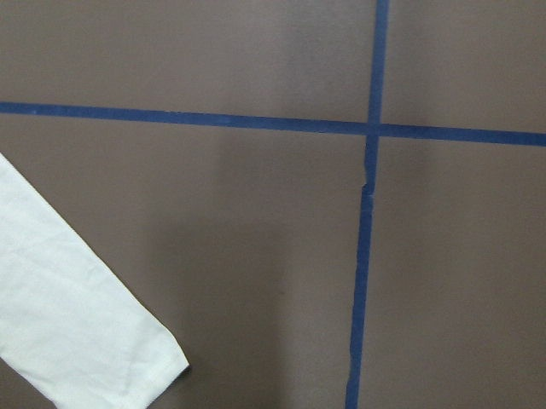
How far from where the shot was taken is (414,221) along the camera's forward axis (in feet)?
1.029

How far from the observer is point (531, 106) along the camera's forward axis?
305 mm

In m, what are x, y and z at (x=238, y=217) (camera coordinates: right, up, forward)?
(-0.030, -0.012, 0.326)

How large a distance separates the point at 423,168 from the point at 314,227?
0.322ft

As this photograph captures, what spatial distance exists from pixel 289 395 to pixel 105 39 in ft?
1.104

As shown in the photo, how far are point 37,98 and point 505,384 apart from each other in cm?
45.4

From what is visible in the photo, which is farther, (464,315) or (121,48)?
(121,48)

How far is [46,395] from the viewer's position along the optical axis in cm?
33.8

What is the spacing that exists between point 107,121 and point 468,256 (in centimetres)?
31.7

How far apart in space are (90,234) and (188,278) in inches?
3.67

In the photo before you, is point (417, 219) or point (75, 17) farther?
point (75, 17)

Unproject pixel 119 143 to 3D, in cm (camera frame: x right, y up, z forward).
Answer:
(-13.2, 5.1, 33.5)

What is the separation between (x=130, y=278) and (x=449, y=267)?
0.262 m

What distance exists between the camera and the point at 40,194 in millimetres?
342

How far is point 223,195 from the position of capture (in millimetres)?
328

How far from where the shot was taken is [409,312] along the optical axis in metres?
0.314

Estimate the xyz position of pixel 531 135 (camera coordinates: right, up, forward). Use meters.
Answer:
(0.199, 0.052, 0.305)

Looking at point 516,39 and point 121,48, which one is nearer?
point 516,39

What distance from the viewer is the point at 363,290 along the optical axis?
0.318 m

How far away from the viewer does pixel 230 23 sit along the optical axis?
0.326 meters

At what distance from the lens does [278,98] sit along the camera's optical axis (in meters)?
0.323
